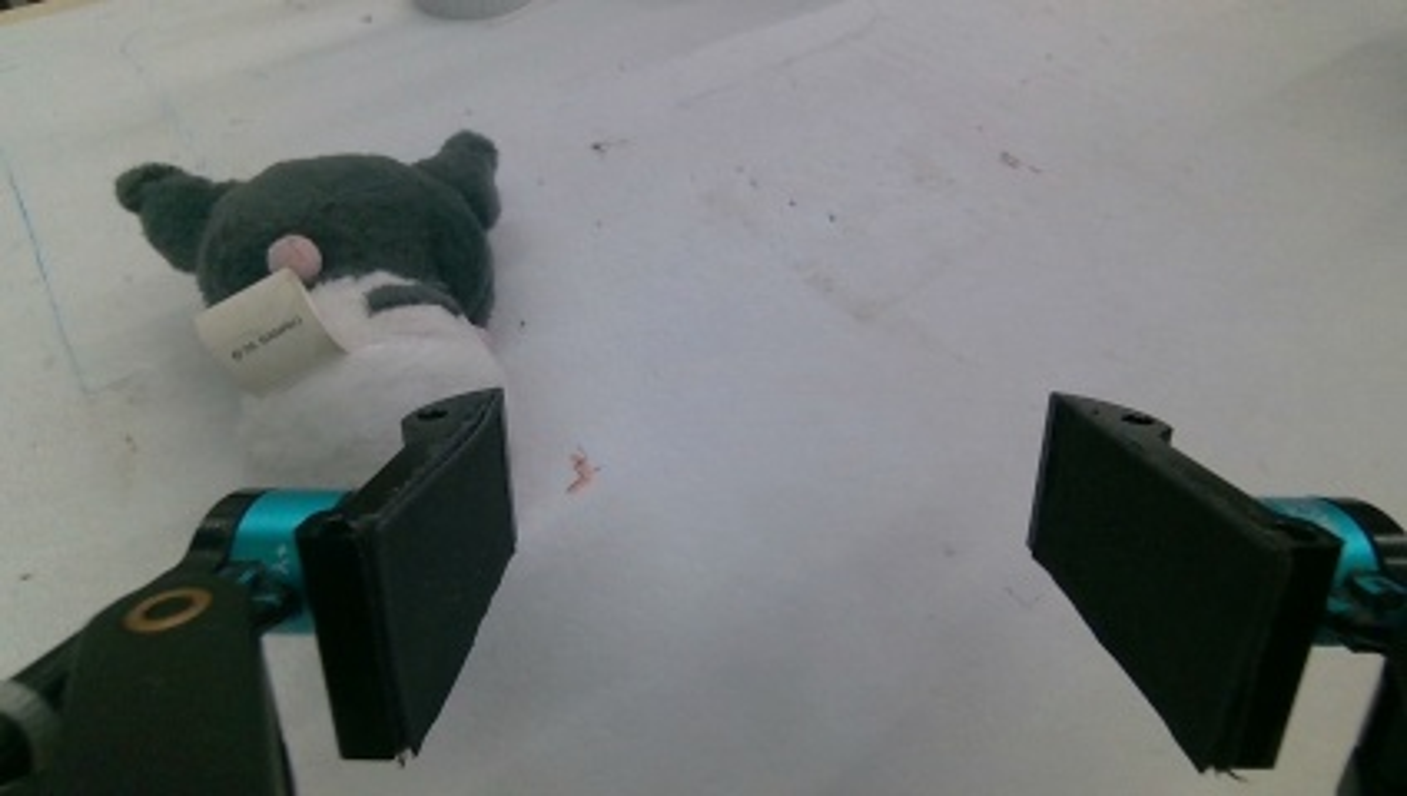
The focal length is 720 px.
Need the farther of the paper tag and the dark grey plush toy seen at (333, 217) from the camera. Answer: The dark grey plush toy
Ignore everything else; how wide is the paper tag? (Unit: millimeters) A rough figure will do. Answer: 17 millimetres
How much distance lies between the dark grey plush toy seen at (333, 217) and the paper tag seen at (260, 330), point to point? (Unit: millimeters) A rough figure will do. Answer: 42 millimetres
